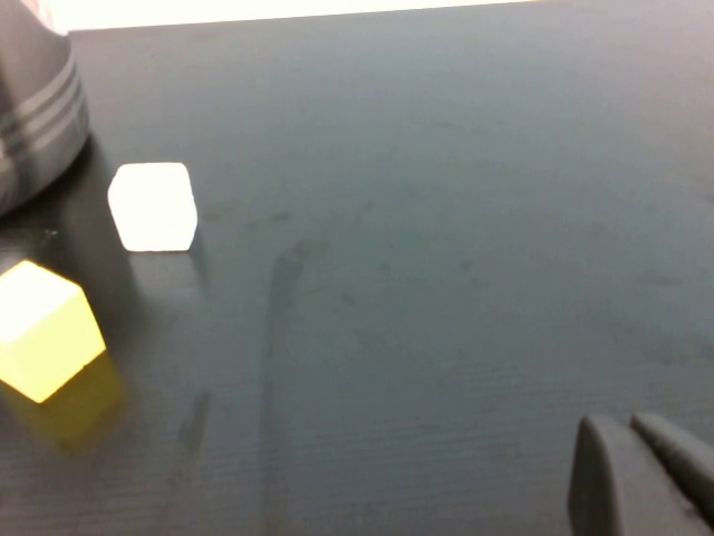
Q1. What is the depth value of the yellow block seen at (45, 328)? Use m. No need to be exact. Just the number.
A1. 0.29

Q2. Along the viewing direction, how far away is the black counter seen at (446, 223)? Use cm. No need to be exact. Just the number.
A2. 39

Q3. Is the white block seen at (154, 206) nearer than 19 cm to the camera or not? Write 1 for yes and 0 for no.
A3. 0

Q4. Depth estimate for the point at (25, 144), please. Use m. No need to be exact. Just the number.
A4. 0.39

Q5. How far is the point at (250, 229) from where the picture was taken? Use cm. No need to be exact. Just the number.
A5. 39

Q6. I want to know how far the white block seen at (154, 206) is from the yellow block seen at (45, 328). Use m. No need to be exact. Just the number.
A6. 0.10

